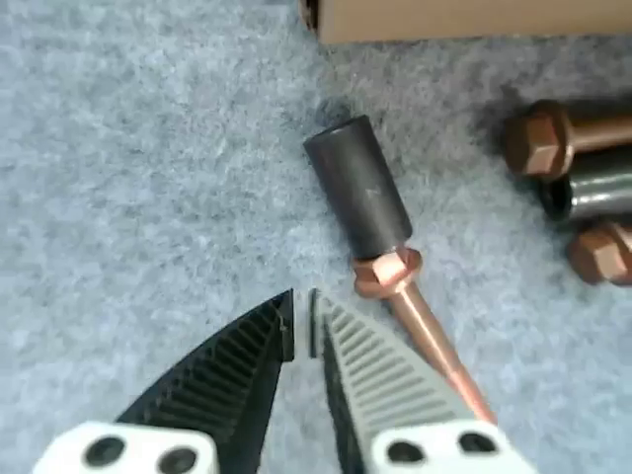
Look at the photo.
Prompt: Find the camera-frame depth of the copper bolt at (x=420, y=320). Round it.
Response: That's 0.13 meters.

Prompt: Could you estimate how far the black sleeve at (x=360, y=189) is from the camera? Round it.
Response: Roughly 0.11 meters.

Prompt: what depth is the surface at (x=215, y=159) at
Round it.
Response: The depth is 0.13 meters.

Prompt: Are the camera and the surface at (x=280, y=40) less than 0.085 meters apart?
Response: nope

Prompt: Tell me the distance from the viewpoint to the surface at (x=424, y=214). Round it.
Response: Close to 0.13 meters.

